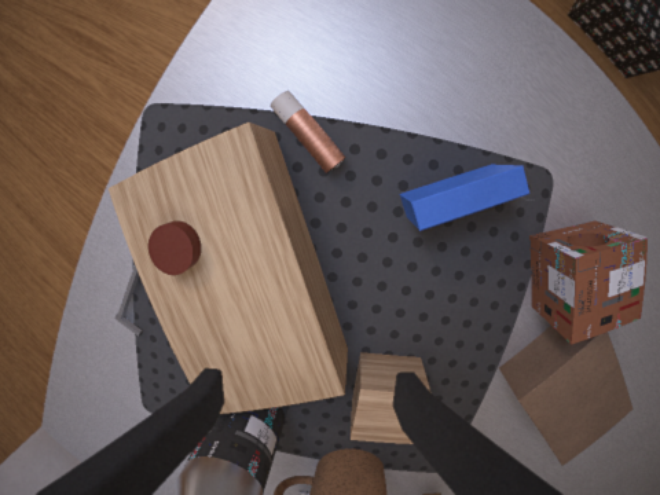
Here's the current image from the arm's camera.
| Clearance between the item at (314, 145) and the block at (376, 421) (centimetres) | 15 |
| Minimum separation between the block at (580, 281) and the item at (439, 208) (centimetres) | 5 |
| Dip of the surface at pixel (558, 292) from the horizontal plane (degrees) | 90 |
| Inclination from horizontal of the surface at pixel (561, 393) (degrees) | 0 |
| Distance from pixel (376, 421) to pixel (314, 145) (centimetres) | 21 |
